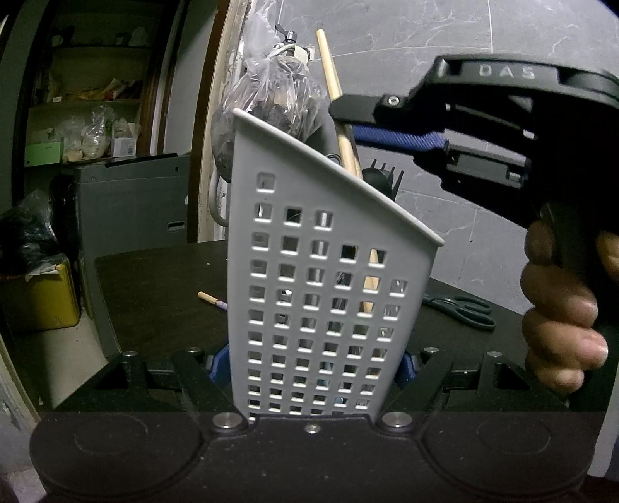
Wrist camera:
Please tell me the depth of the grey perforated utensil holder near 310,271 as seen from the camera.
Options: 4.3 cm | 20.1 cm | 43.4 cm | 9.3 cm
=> 9.3 cm
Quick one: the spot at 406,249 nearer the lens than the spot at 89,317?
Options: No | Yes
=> Yes
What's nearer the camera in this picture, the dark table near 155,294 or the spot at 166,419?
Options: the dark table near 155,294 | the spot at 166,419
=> the spot at 166,419
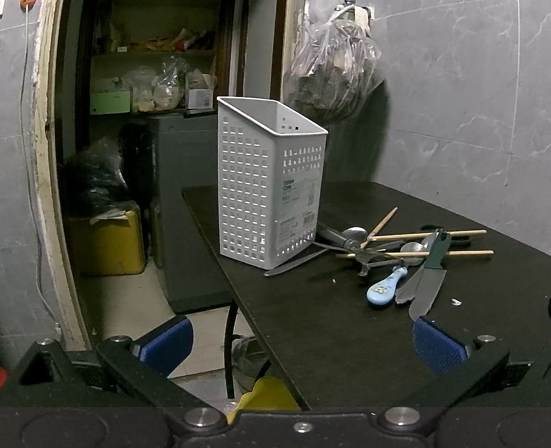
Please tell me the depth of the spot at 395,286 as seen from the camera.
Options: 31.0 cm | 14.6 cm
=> 31.0 cm
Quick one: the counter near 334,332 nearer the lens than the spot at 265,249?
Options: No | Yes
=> Yes
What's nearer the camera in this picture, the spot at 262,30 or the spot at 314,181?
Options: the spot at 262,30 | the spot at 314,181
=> the spot at 314,181
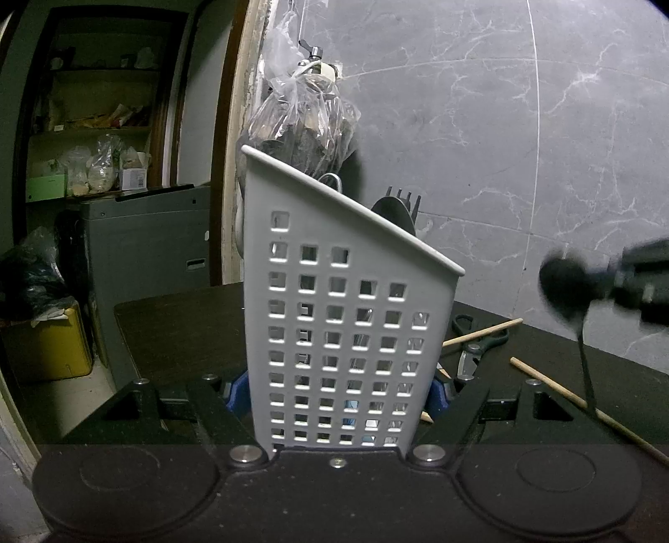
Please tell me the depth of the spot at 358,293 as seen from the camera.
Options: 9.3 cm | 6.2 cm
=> 9.3 cm
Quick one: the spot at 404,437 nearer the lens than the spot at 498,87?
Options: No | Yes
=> Yes
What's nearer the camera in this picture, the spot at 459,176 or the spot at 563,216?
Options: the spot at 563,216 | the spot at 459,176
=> the spot at 563,216
